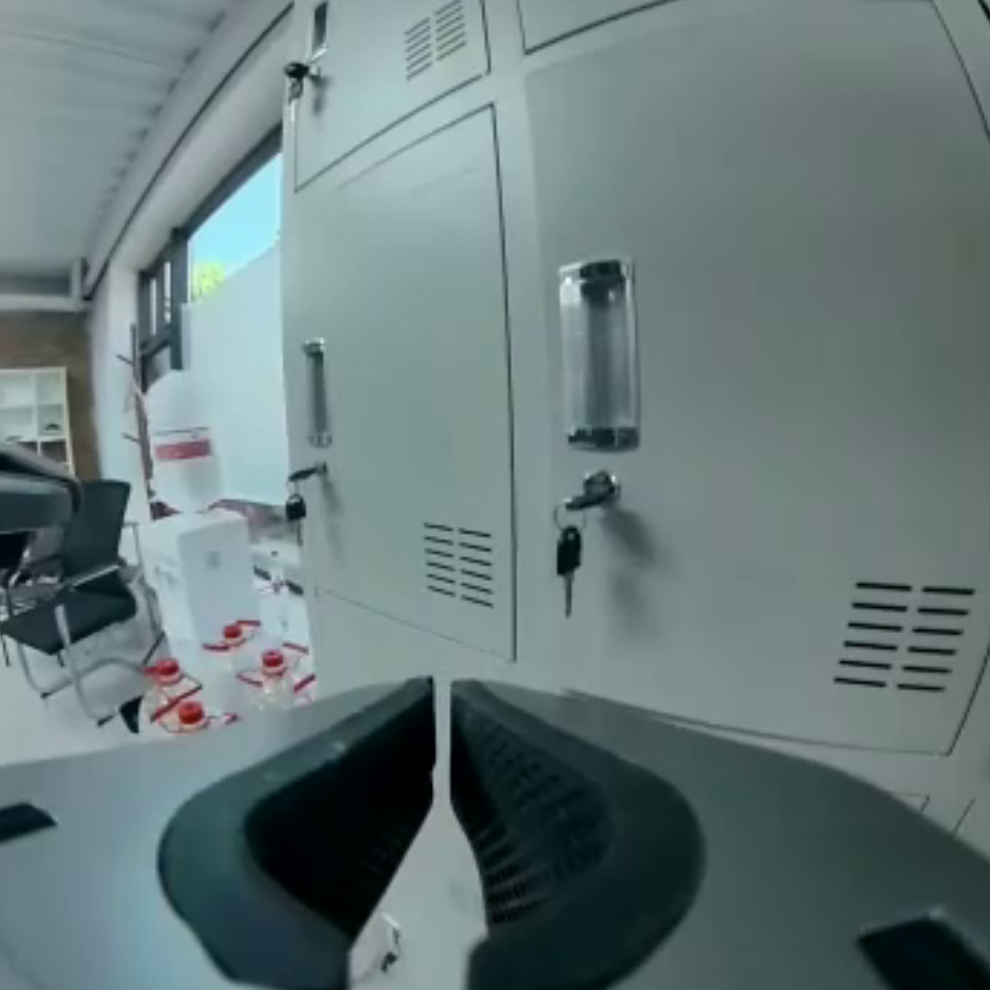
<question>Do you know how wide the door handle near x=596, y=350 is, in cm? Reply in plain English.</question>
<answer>The width of the door handle near x=596, y=350 is 4.6cm.</answer>
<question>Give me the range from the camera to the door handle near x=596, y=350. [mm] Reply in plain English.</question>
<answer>The range from the camera to the door handle near x=596, y=350 is 256mm.</answer>
